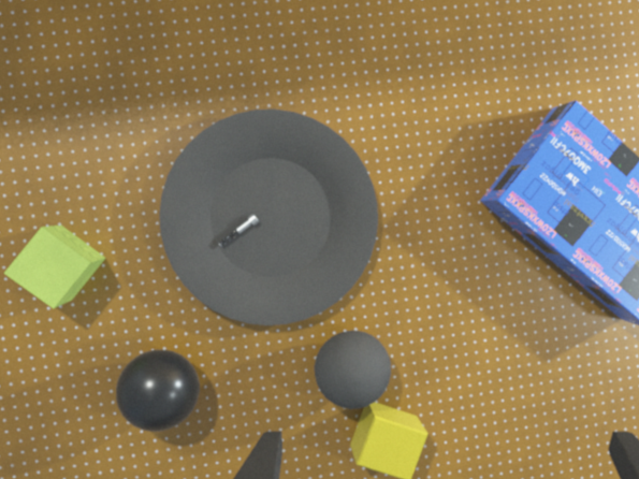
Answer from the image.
Determine the distance from the box at pixel x=601, y=215 to the spot at pixel x=199, y=14. A straight line from the box at pixel x=601, y=215 to the spot at pixel x=199, y=14 would be 13.2 inches long.
Determine the distance from the block at pixel x=388, y=440 to the bolt at pixel x=240, y=229. A straight line from the block at pixel x=388, y=440 to the bolt at pixel x=240, y=229 would be 7.4 inches long.
Determine the distance from the plate at pixel x=291, y=208 to the ball at pixel x=352, y=369. A straight line from the plate at pixel x=291, y=208 to the ball at pixel x=352, y=369 would be 5.1 inches long.
Determine the distance from the spot at pixel x=624, y=209 to the spot at pixel x=206, y=379. A straight line from the spot at pixel x=624, y=209 to the spot at pixel x=206, y=379 would be 13.4 inches long.
Determine the distance from the spot at pixel x=107, y=147 to the spot at pixel x=180, y=410. A straight line from the spot at pixel x=107, y=147 to the spot at pixel x=180, y=410 would be 7.8 inches long.
Determine the distance from the spot at pixel x=300, y=35 to the spot at pixel x=178, y=274. A straight line from the spot at pixel x=300, y=35 to the spot at pixel x=178, y=274 would be 7.9 inches long.
Quick one: depth of the bolt at pixel x=240, y=229? The bolt at pixel x=240, y=229 appears at a camera distance of 18.9 inches.
